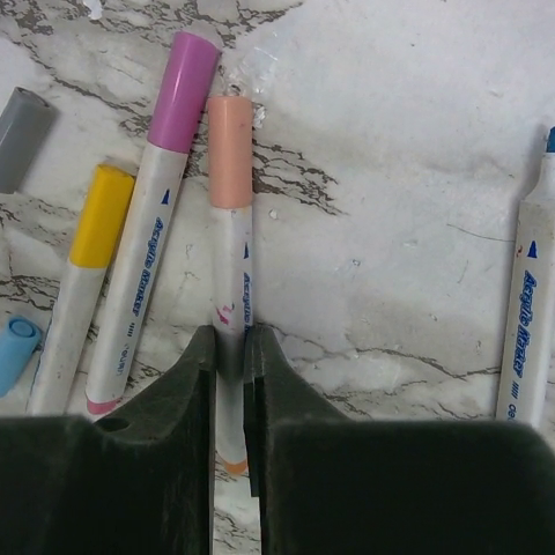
[INFO] the yellow cap at <109, 195> overall length: 3 centimetres.
[INFO] the peach cap at <229, 112> span: 3 centimetres.
[INFO] length estimate for the pink cap at <193, 57>: 3 centimetres.
[INFO] estimated depth of the pink cap at <193, 57>: 12 centimetres.
[INFO] camera depth of the peach cap at <229, 112>: 12 centimetres.
